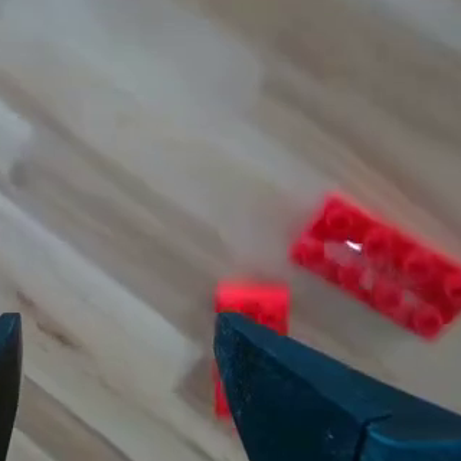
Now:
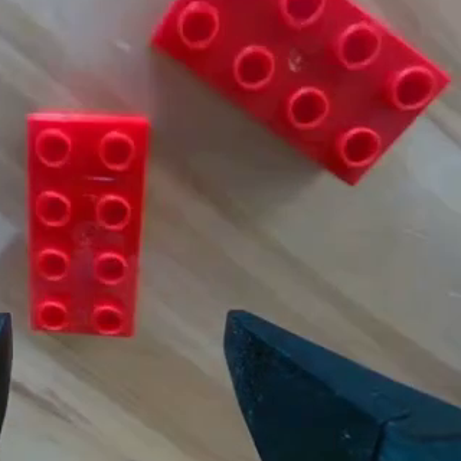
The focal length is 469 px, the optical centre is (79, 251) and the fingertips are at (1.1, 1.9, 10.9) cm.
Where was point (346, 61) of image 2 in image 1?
[410, 277]
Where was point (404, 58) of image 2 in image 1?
[451, 276]
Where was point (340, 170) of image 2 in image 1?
[417, 336]
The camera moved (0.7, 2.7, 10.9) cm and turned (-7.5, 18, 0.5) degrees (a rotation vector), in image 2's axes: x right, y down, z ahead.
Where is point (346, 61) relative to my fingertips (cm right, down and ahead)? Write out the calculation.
In image 1: (410, 277)
Lens distortion: small
Without the rotation = (410, 277) rotated by (7.5, -18, -0.5) degrees = (224, 214)
Disparity in y = 214 - 61 = 153 px
Pixels from centre = 214 - 251 = -37 px
Depth = (focal length * move down - pixels from centre * move ahead) / disparity = (469 * 2.7 - (-37) * 10.9) / 153 = (1266.3 - (-403.3)) / 153 = 1669.6 / 153 = 10.9 cm
Right of the camera = (x - centre x) * depth / focal length = (346 - 79) * 10.9 / 469 = 6.2 cm
Down from the camera = (y - centre y) * depth / focal length = (61 - 251) * 10.9 / 469 = -4.4 cm
Offset = (right, down, depth) - fingertips = (6.2, -4.4, 10.9) - (1.1, 1.9, 10.9) = (5.1, -6.3, 0.0) cm
Between the fingers? no
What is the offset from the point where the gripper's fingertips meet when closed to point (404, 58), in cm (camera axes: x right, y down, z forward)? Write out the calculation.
In image 1: (451, 276)
Lens distortion: small
Without the rotation = (451, 276) rotated by (7.5, -18, -0.5) degrees = (254, 213)
Disparity in y = 213 - 58 = 155 px
Pixels from centre = 213 - 251 = -38 px
Depth = (focal length * move down - pixels from centre * move ahead) / disparity = (469 * 2.7 - (-38) * 10.9) / 155 = (1266.3 - (-414.2)) / 155 = 1680.5 / 155 = 10.8 cm
Right of the camera = (x - centre x) * depth / focal length = (404 - 79) * 10.8 / 469 = 7.5 cm
Down from the camera = (y - centre y) * depth / focal length = (58 - 251) * 10.8 / 469 = -4.4 cm
Offset = (right, down, depth) - fingertips = (7.5, -4.4, 10.8) - (1.1, 1.9, 10.9) = (6.4, -6.3, -0.1) cm
Between the fingers? no
